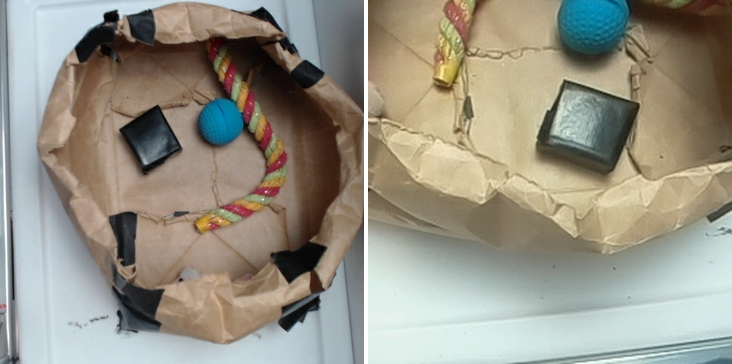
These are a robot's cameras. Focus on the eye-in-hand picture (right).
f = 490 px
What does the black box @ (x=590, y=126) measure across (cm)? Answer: approx. 4.7 centimeters
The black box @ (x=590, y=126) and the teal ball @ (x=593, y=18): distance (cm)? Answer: approx. 6.1 centimeters
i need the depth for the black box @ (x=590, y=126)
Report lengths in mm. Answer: approx. 276 millimeters
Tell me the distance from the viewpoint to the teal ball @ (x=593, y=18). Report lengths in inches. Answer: approx. 10.6 inches
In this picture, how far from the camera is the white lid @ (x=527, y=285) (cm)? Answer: approx. 28.9 centimeters
